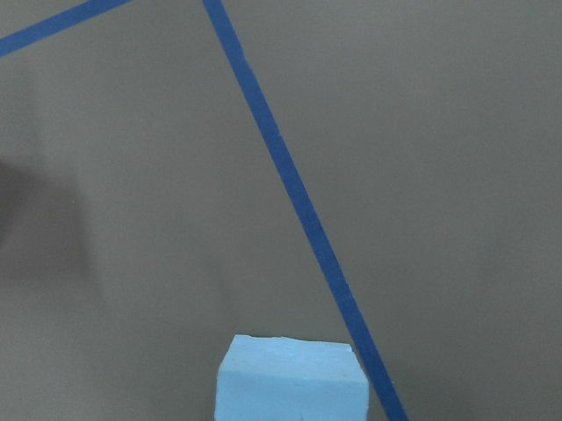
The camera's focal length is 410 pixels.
Depth to the surface at column 423, row 336, please. Measure in m. No need to be exact. Answer: The camera's distance to the surface at column 423, row 336 comes out to 0.22 meters.
Q: distance between the surface at column 101, row 351 and the surface at column 192, row 260 in m? No need to be exact. Answer: The distance of the surface at column 101, row 351 from the surface at column 192, row 260 is about 0.07 meters.
Say the depth of the surface at column 27, row 17. Measure in m. No need to be exact. Answer: In camera coordinates, the surface at column 27, row 17 has a depth of 0.23 meters.
Along the viewing direction, how far away is the surface at column 192, row 260 in m? No need to be exact. Answer: From where the picture was taken, the surface at column 192, row 260 is about 0.22 meters away.
